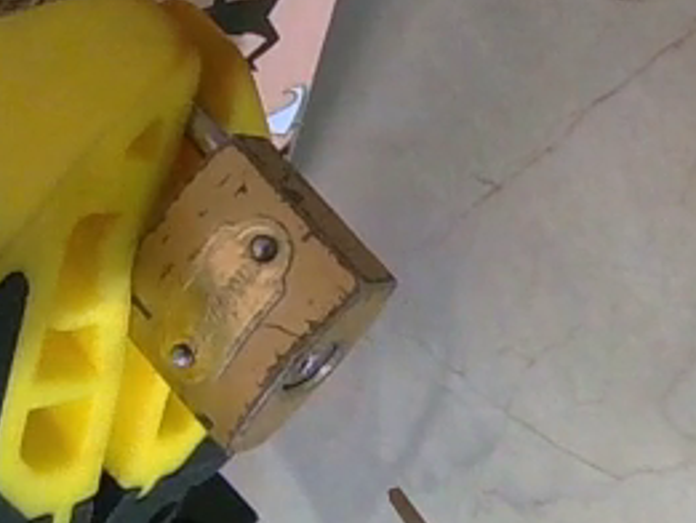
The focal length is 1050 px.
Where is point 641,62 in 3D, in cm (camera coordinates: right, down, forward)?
(3.9, -2.6, 13.5)

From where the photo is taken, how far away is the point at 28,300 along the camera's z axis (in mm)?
119

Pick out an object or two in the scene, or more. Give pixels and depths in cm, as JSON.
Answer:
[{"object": "padlock", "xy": [262, 326], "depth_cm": 12.4}]

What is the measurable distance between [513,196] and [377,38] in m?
0.05

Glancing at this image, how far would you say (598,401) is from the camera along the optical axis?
157mm

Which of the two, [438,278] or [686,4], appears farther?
[438,278]

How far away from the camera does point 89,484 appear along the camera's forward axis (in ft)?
0.46

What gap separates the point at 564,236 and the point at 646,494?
0.04m

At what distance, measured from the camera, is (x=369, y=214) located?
21.7cm

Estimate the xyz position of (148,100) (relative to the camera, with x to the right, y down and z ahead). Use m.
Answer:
(-0.022, -0.018, 0.126)

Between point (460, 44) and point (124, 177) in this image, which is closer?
point (124, 177)

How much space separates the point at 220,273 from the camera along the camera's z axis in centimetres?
12.7

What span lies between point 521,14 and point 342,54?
6.4cm

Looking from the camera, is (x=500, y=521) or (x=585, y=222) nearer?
(x=585, y=222)

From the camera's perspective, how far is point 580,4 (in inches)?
5.70

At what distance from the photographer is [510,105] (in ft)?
0.54

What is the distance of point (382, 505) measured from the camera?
238 millimetres

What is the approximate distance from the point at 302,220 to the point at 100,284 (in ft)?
0.09
